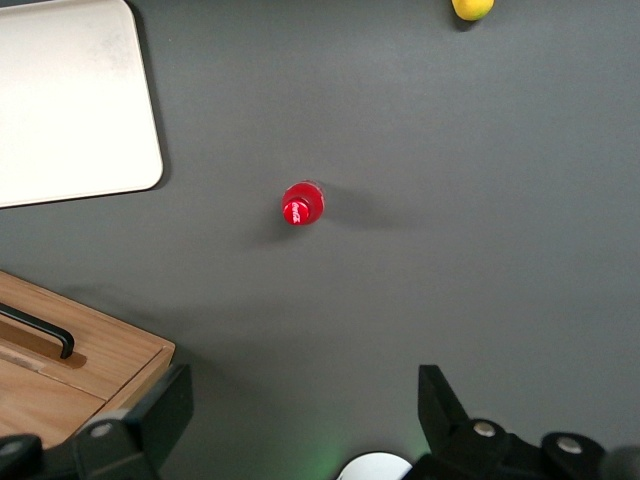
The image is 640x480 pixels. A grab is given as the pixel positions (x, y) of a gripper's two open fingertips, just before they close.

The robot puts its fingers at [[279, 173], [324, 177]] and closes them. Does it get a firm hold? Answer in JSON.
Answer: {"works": false, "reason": "misses"}

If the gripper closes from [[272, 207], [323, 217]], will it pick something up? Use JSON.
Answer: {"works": true}

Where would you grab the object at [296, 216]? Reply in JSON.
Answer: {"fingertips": [[282, 188], [323, 223]]}

